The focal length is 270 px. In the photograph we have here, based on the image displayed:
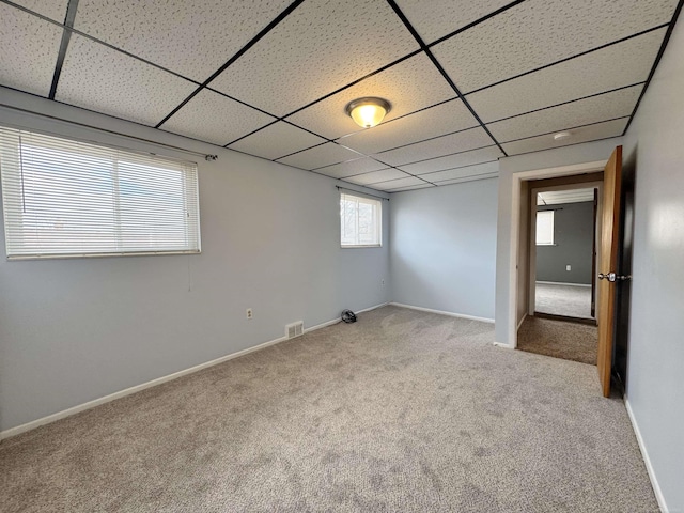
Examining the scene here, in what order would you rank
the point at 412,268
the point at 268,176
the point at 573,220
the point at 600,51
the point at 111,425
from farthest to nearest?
the point at 573,220
the point at 412,268
the point at 268,176
the point at 111,425
the point at 600,51

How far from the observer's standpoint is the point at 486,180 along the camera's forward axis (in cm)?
427

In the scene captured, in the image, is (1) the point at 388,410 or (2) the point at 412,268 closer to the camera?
(1) the point at 388,410

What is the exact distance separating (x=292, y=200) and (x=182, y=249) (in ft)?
4.90

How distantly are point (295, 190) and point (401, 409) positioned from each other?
2824 mm

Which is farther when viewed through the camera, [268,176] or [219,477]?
[268,176]

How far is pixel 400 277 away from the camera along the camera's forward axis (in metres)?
5.42

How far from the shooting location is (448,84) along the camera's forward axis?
174cm

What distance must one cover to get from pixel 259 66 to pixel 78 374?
2.58m

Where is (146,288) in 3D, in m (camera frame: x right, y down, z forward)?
(-1.74, 0.28, 2.41)

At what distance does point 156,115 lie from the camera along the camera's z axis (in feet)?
7.11

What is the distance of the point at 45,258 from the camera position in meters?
1.93

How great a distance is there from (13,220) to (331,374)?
2667 mm

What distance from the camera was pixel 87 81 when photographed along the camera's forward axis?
170cm

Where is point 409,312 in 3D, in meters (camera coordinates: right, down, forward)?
(1.23, 1.02, 4.91)

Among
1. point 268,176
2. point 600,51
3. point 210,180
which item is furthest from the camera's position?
point 268,176

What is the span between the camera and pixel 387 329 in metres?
3.98

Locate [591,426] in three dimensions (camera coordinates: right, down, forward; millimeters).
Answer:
(1711, 1168, 1854)

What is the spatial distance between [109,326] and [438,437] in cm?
264

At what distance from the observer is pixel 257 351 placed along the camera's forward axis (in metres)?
3.23

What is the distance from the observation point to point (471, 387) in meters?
2.38

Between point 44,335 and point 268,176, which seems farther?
point 268,176

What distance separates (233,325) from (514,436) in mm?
2704
